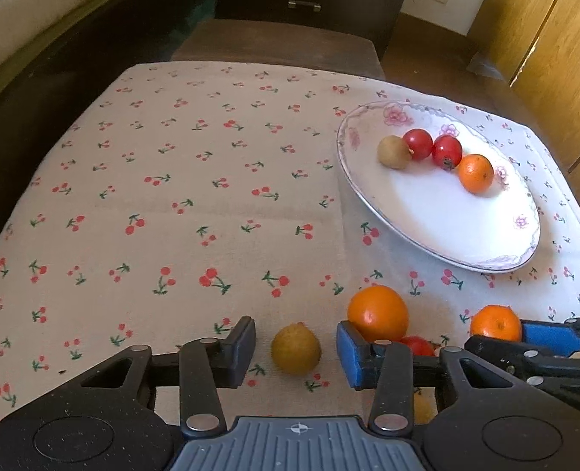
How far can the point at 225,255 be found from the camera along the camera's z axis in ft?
0.642

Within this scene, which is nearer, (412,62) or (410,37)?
(412,62)

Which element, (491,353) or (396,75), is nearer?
(491,353)

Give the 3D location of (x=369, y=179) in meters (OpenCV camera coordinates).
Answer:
(0.060, -0.043, 0.239)

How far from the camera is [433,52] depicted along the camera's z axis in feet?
3.633

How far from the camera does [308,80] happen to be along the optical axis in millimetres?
335

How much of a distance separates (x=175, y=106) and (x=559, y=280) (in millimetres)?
407

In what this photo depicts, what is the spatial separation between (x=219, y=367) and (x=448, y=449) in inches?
2.91

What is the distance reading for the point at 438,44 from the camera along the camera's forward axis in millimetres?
1110

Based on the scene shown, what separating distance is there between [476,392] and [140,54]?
1.944 ft

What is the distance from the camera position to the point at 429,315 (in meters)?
0.190

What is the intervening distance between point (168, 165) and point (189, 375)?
193 millimetres

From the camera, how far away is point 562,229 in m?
0.257

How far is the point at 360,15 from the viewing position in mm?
771

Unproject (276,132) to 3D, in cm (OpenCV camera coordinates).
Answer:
(-1.2, -9.2, 27.5)

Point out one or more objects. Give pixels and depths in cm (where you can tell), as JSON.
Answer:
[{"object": "cherry-print cloth", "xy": [171, 204], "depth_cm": 21.1}, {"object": "brown kiwi-like fruit", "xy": [393, 152], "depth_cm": 24.1}, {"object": "tomato", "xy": [417, 345]}, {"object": "flowered white plate", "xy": [491, 238], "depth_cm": 22.4}, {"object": "yellow-brown fruit", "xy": [295, 349], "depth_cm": 15.1}, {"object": "mandarin", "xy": [475, 174], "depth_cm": 23.5}]

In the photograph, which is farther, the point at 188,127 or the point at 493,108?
the point at 493,108

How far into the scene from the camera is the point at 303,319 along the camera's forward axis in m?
0.179
